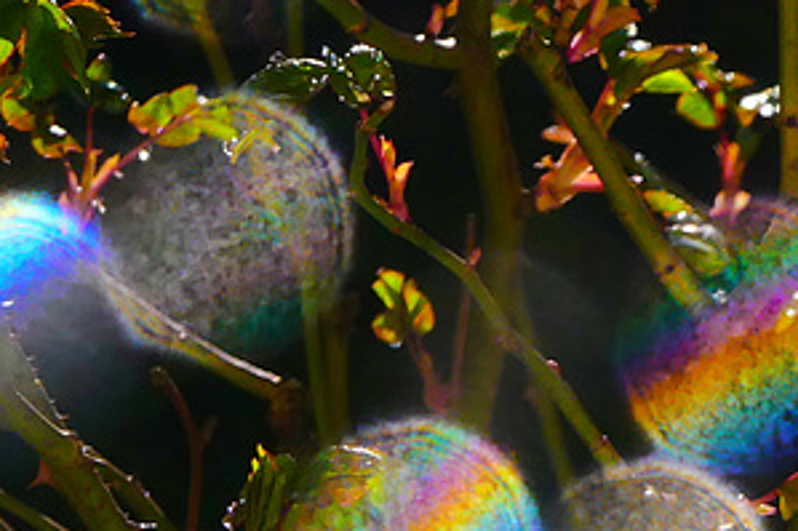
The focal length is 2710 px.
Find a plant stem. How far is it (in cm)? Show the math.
Position in the image: (489, 310)
Endpoints: (353, 150), (617, 460)
Size in the image = sqrt((617 - 353)**2 + (460 - 150)**2) = 407 px
Physical size ~ 8.0 cm
Depth = focal length * physical size / size in the image = 2710 * 8.0 / 407 = 53.3 cm
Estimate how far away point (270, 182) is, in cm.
58.7
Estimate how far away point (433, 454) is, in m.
0.566
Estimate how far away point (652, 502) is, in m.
0.549
